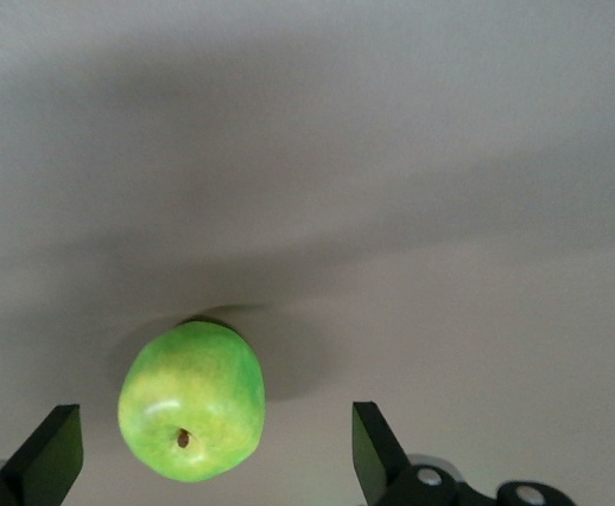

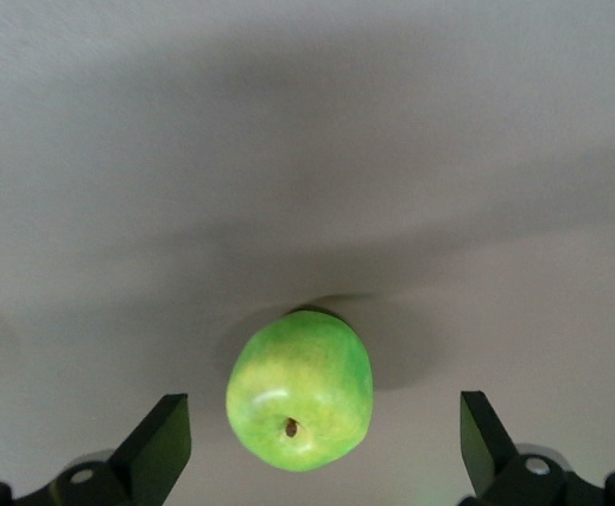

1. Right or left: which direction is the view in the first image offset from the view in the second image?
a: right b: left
a
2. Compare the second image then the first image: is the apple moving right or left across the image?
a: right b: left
b
